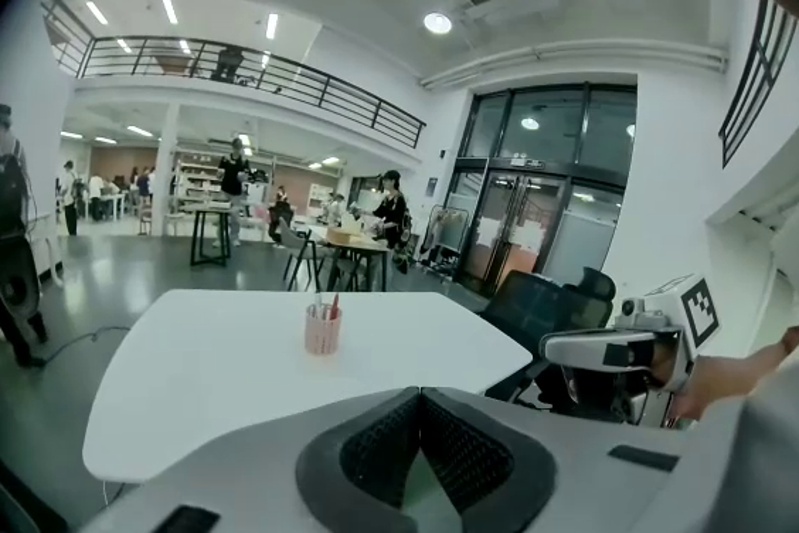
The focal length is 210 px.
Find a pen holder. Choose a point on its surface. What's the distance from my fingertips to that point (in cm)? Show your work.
Where the fingertips would meet: at (433, 380), depth ~ 11.0 cm
Pen holder: at (320, 335), depth ~ 44.9 cm
Forward = object depth - fingertip depth = 44.9 - 11.0 = 33.9 cm
Right of the fingertips ~ -22.7 cm
Down from the fingertips ~ 6.6 cm
Straight-line distance = sqrt(forward**2 + right**2 + down**2) = sqrt(33.9**2 + (-22.7)**2 + 6.6**2) = 41.3 cm
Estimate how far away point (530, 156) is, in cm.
345.0
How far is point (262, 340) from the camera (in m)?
0.441
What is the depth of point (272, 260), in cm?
300.1
